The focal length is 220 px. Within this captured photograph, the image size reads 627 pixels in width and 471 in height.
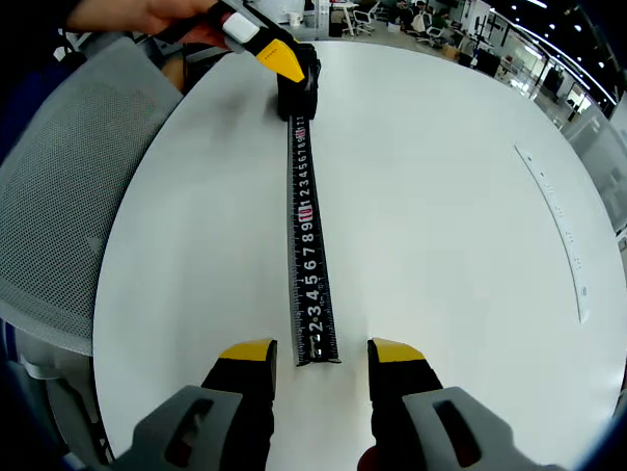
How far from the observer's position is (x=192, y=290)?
5.83 inches

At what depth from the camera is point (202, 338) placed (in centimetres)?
13.3

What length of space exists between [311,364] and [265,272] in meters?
0.072

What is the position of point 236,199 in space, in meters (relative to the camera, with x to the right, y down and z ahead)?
(-0.068, -0.032, 0.184)

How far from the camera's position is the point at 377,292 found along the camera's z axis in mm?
147

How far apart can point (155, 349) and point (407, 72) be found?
56.0 centimetres

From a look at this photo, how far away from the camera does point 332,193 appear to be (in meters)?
0.184

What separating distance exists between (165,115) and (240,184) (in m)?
0.269

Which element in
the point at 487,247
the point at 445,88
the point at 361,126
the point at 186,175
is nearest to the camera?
the point at 487,247

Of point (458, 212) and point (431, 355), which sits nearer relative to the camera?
point (431, 355)

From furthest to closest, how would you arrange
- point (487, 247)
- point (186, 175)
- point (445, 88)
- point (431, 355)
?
point (445, 88), point (186, 175), point (487, 247), point (431, 355)

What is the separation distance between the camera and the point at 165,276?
15.3cm

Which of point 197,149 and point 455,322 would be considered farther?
point 197,149

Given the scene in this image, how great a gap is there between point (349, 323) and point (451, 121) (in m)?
0.306

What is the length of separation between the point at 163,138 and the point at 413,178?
0.325 meters

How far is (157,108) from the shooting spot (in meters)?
0.262

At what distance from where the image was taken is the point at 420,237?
0.164 m

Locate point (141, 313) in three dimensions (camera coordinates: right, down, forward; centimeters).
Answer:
(-14.8, 6.6, 13.8)

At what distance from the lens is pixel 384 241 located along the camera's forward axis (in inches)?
6.45

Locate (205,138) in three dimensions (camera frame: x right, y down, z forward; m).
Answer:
(-0.132, -0.118, 0.228)

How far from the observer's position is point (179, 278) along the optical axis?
0.153 meters

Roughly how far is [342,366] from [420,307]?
0.070 m

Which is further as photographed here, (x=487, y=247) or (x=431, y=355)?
(x=487, y=247)
